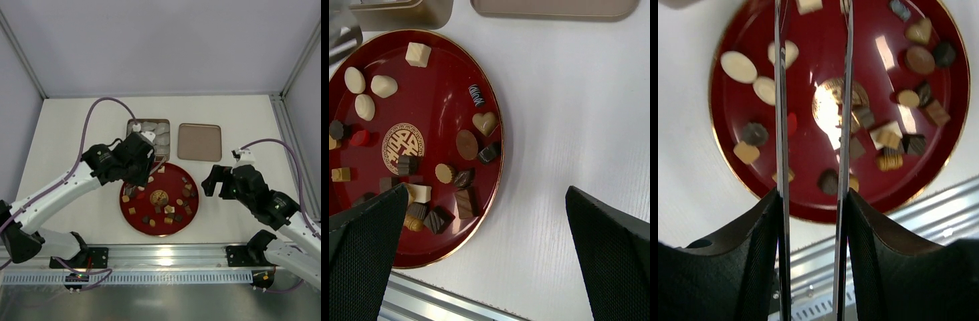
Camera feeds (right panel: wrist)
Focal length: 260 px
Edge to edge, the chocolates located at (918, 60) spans 37 mm.
